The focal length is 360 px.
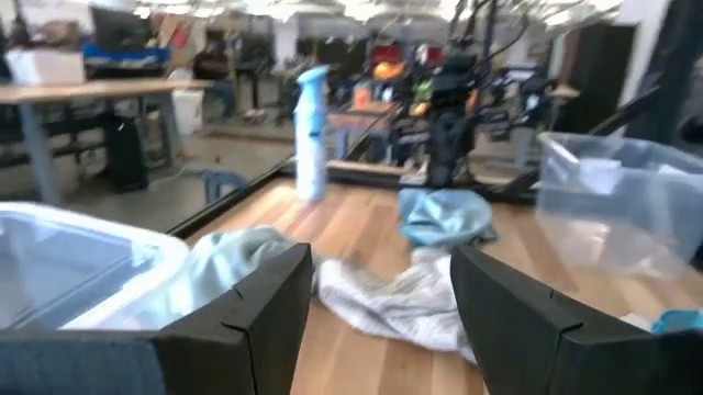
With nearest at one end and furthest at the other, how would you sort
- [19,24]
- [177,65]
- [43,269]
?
[43,269], [19,24], [177,65]

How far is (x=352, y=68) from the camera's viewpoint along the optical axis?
4.527 metres

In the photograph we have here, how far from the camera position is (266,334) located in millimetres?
64

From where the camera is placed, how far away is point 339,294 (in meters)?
0.368

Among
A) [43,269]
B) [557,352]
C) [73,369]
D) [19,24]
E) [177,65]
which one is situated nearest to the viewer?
[73,369]

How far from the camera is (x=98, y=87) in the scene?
2852 mm

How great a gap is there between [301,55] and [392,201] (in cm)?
456.4

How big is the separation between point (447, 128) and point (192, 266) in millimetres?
428

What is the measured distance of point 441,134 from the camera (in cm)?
57.8

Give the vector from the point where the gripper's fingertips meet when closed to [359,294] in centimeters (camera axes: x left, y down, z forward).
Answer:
(0.5, 7.4, 24.4)

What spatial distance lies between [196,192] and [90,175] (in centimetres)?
118.7

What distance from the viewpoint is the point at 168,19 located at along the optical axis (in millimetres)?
4148

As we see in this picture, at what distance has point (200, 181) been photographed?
3510 millimetres

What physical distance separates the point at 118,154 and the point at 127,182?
26.7 centimetres

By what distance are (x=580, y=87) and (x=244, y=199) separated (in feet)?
14.924

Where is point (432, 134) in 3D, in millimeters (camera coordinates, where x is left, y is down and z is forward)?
(-129, -111, 590)

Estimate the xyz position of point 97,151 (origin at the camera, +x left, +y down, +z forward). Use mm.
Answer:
(2618, -501, 3589)

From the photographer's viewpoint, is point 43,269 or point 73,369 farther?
point 43,269

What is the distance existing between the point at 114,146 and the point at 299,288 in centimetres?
368.3

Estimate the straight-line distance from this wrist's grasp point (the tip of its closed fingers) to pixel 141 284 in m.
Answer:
0.139

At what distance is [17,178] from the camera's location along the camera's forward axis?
3.081 metres

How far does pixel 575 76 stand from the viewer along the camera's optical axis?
402.6cm

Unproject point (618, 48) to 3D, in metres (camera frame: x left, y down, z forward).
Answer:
(-2.850, -1.641, 3.786)

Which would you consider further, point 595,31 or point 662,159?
point 595,31

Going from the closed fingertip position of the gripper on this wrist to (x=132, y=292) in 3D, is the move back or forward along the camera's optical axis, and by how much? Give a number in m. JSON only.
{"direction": "forward", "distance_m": 0.063}

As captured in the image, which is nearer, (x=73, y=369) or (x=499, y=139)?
(x=73, y=369)

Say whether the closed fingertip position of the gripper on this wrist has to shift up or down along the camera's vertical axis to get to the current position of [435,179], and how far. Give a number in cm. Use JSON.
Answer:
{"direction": "up", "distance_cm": 6.4}
